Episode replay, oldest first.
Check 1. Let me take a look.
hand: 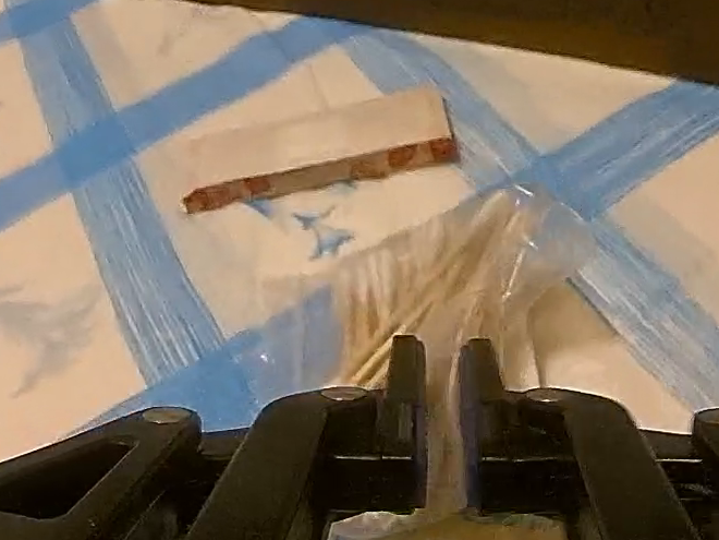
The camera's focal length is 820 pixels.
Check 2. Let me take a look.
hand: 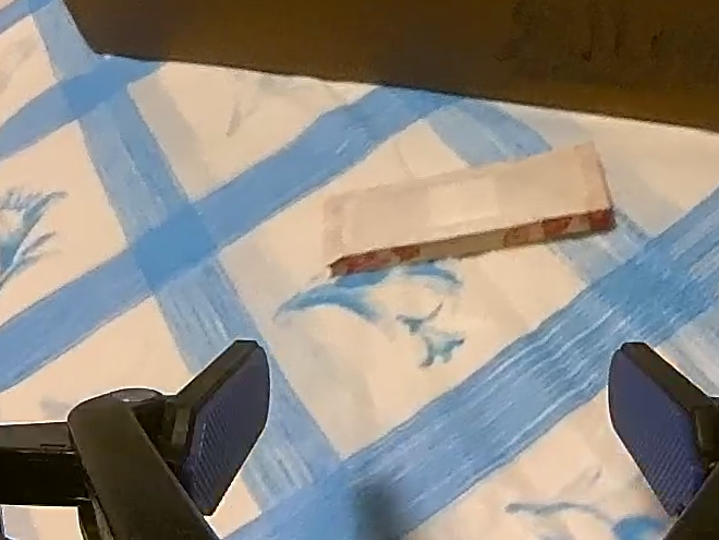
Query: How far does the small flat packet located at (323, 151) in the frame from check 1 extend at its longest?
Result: 8.9 centimeters.
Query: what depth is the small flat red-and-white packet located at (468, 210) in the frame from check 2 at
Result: 25.0 centimeters.
